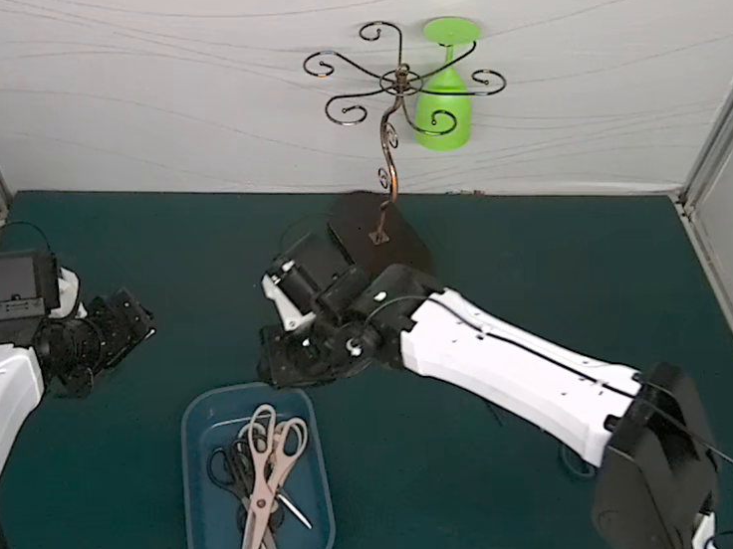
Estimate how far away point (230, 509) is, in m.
0.889
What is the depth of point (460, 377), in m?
0.585
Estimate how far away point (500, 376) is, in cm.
55.5
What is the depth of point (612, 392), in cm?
52.0
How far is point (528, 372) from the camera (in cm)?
55.6
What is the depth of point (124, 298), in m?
0.833
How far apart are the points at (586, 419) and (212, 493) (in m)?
0.529
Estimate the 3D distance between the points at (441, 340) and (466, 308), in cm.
3.9
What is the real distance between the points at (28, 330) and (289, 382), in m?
0.258
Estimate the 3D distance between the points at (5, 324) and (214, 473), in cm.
35.5
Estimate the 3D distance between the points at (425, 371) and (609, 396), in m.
0.146
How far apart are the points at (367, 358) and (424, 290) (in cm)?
7.7
